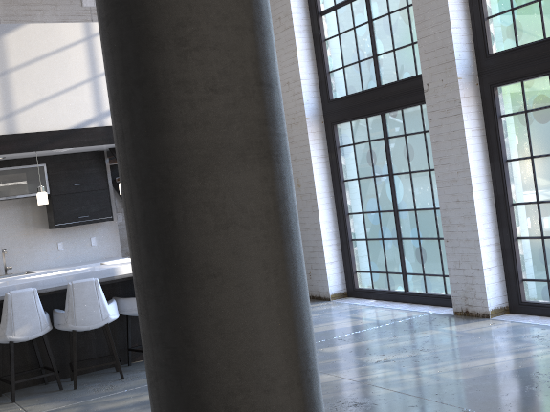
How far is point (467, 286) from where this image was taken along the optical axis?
8.26 meters

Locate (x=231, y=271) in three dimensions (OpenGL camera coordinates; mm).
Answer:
(-120, -186, -2426)

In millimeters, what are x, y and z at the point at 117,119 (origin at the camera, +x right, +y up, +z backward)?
(-460, 256, -2538)

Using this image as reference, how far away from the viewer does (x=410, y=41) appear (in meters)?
9.06

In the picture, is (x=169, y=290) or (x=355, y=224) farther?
(x=355, y=224)

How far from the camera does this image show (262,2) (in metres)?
2.56

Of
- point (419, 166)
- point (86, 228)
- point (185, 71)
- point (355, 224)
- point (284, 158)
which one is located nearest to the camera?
point (185, 71)

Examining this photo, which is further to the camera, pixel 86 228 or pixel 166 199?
pixel 86 228

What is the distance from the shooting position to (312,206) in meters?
10.8

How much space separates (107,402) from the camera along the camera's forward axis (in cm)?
697

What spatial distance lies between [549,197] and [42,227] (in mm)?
6484

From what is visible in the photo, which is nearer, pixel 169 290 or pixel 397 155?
pixel 169 290

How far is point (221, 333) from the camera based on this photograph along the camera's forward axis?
7.95 feet

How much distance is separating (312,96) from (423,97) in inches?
84.1

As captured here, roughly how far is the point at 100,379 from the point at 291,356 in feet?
19.1

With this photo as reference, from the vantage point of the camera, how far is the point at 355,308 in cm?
985

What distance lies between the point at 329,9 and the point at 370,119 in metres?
1.55

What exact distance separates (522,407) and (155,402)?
3203 millimetres

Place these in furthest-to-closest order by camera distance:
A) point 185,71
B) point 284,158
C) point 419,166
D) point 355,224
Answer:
point 355,224 > point 419,166 > point 284,158 > point 185,71

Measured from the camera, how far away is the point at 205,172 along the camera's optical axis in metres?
2.41

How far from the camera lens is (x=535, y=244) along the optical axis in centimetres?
779

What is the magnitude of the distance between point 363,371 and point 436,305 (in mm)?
2732

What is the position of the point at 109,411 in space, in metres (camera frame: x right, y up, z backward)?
(-1.25, -1.57, -6.67)
